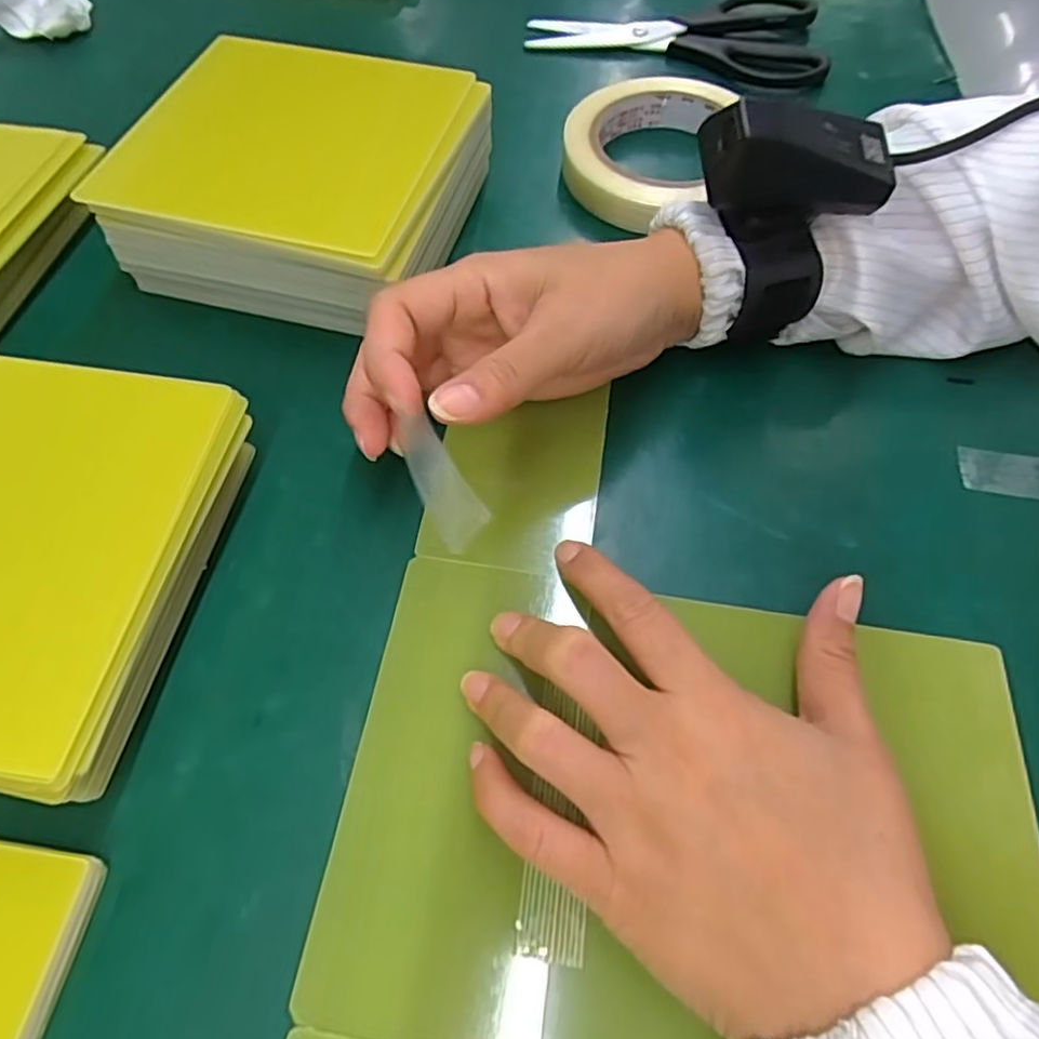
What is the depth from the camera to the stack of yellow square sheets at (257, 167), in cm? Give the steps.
Edge pixels: (74, 191), (481, 188)
Real size across the view ≈ 19.7 cm
Apparent size = √((481 − 74)² + (191 − 188)²) = 407 px
Focal length ≈ 710 px
Depth = focal length × real size / apparent size = 710 × 19.7 / 407 = 34.4 cm
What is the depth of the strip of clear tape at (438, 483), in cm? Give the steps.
Edge pixels: (401, 423), (476, 538)
Real size across the view ≈ 4.6 cm
Apparent size = √((476 − 401)² + (538 − 423)²) = 137 px
Depth = focal length × real size / apparent size = 710 × 4.6 / 137 = 23.8 cm
